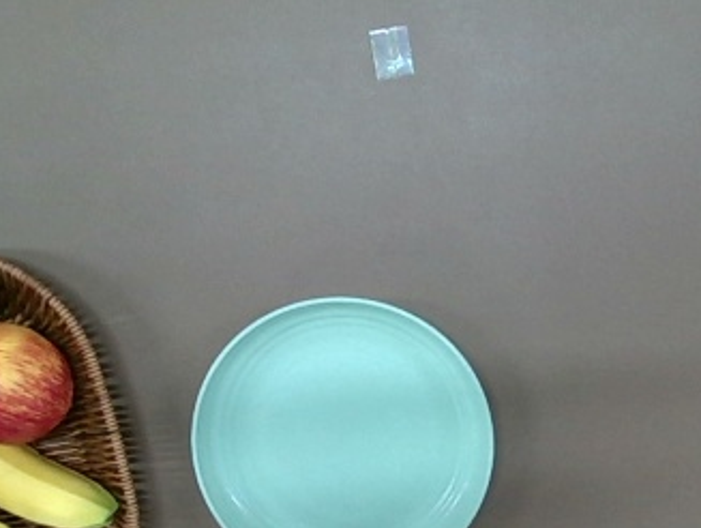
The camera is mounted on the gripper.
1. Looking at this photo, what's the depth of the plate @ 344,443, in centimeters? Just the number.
55.5
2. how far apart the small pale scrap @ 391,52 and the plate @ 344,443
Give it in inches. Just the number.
10.0
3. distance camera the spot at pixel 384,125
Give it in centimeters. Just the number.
54.2
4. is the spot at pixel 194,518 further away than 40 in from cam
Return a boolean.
False
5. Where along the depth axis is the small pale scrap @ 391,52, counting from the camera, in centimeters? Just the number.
53.9
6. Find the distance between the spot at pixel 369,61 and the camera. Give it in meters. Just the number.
0.540
